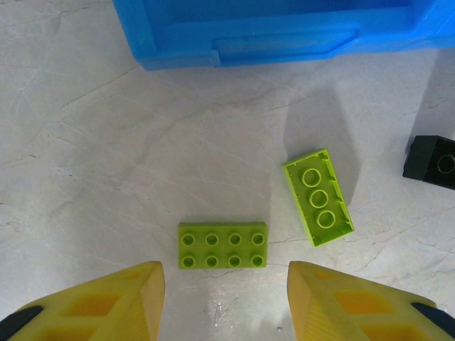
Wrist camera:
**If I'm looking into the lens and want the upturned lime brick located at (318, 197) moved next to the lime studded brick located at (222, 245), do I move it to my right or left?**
right

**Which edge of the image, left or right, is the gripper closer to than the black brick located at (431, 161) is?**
left

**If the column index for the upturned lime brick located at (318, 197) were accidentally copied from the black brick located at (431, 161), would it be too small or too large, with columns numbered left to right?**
too large

